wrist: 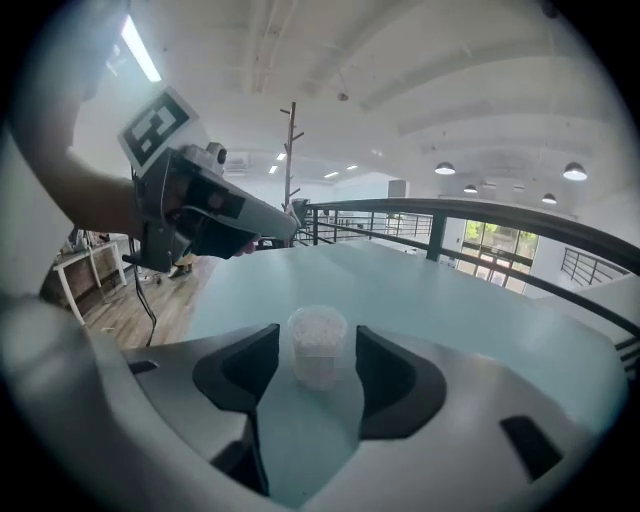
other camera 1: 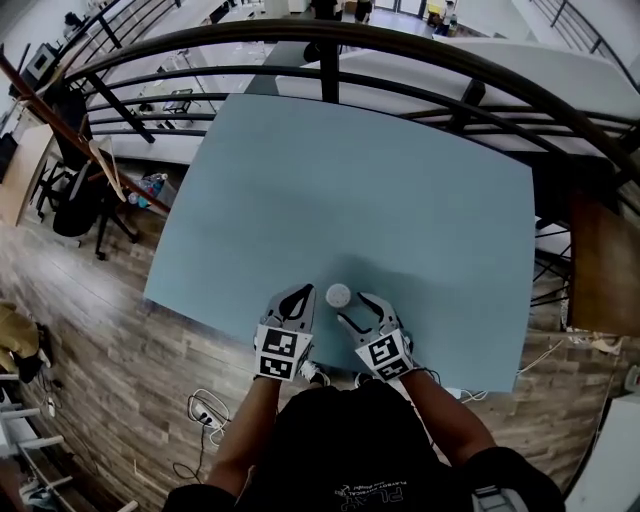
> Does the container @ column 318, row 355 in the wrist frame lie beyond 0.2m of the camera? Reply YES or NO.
NO
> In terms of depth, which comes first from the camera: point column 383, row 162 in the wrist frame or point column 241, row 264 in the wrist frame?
point column 241, row 264 in the wrist frame
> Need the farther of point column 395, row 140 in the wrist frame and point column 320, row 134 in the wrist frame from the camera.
point column 395, row 140 in the wrist frame
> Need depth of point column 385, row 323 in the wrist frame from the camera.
about 0.24m
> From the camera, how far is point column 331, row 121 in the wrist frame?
about 2.94m
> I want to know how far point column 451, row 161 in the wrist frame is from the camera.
about 3.48m
